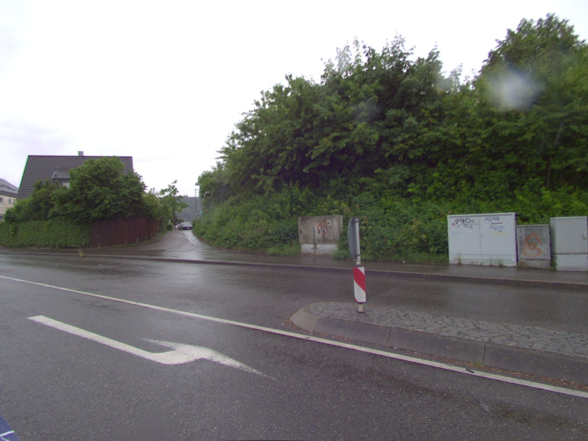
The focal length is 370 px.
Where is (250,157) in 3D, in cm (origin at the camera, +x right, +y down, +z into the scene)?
(-222, -310, 1851)

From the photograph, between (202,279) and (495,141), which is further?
(495,141)

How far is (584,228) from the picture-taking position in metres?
10.6

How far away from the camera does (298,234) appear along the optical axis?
51.2 feet

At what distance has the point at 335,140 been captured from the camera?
16619 mm

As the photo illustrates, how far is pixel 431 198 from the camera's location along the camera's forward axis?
15246 millimetres

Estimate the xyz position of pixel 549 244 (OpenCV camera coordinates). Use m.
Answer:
(7.09, 0.66, 10.75)

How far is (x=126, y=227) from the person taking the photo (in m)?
22.2

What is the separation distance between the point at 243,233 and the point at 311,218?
13.3ft

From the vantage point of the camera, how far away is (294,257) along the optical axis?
1499 cm

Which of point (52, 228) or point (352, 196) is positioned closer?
point (352, 196)

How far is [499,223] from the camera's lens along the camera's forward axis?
37.3 ft

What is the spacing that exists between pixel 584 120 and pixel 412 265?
778 centimetres

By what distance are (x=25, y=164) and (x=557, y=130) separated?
4268 centimetres

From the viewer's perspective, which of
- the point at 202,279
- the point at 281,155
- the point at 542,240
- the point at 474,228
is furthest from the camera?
the point at 281,155

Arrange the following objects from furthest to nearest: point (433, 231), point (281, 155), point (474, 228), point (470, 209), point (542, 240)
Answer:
point (281, 155)
point (470, 209)
point (433, 231)
point (474, 228)
point (542, 240)

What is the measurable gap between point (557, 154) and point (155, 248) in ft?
62.0

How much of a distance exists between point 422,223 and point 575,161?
5.28 metres

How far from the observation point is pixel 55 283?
31.4 ft

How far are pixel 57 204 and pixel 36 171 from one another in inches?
741

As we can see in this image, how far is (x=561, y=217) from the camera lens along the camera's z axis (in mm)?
10632

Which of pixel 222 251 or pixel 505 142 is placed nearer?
pixel 505 142

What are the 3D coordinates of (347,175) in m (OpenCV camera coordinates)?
(2.63, -2.19, 18.50)
